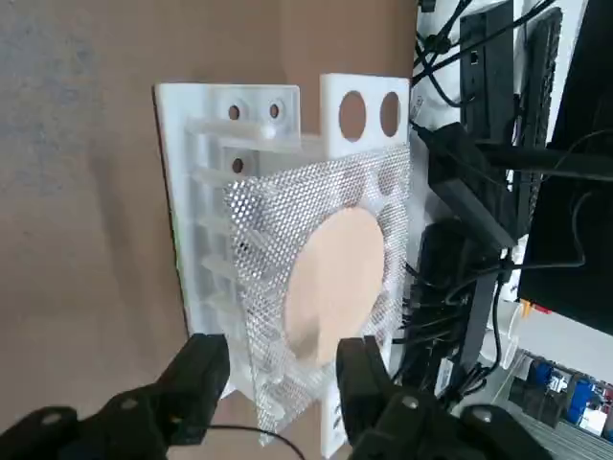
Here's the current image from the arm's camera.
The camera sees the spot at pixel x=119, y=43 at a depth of 18 cm.
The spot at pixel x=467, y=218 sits 45 cm from the camera.
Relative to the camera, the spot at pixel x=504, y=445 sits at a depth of 8 cm.
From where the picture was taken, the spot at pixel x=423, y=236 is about 50 cm away.
